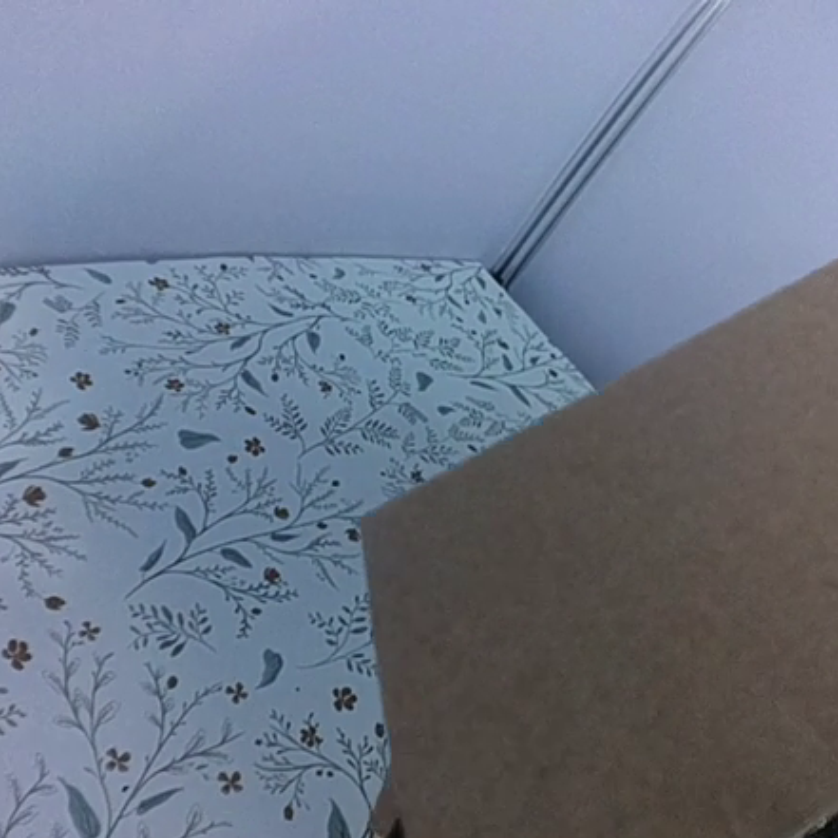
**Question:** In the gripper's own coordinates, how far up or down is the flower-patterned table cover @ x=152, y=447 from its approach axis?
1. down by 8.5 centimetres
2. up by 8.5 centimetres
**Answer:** 1

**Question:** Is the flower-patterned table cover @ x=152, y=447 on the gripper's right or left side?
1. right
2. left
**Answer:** 2

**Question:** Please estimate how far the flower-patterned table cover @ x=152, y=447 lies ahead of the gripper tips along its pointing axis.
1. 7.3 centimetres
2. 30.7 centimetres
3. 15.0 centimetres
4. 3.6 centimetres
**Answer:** 2

